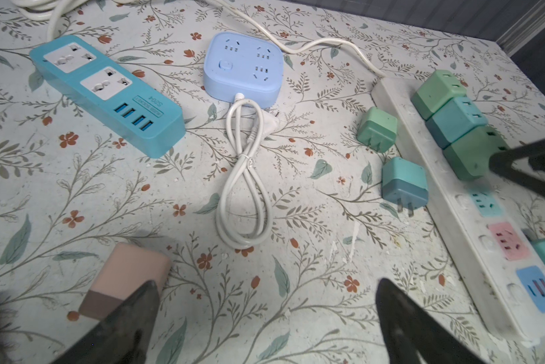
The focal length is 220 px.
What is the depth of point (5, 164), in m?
0.196
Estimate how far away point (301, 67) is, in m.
0.350
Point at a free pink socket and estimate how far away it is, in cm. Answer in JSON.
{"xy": [515, 251], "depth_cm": 22.6}
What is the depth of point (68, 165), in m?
0.207
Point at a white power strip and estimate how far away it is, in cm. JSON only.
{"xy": [522, 303], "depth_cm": 20.0}
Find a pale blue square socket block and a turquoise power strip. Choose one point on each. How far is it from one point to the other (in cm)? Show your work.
Pale blue square socket block: at (460, 116), depth ≈ 25.4 cm
Turquoise power strip: at (143, 116), depth ≈ 21.5 cm
Offset across the image ≈ 33.8 cm
Depth offset = 25.4 − 21.5 = 3.9 cm
Distance = √(offset across the image² + depth offset²) = √(33.8² + 3.9²) = 34.0 cm
